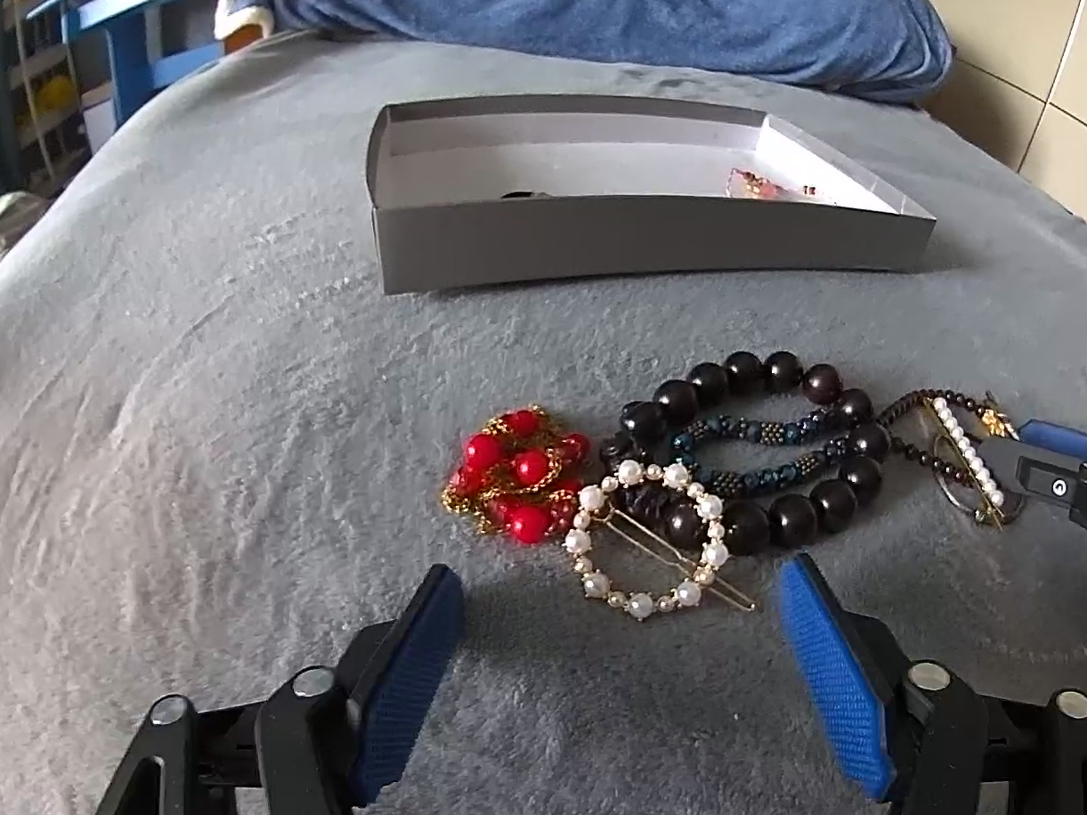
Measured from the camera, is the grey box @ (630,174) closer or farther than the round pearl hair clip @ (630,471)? Farther
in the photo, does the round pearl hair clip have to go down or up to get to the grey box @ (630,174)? Up
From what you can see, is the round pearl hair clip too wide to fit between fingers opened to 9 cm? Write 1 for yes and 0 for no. 0
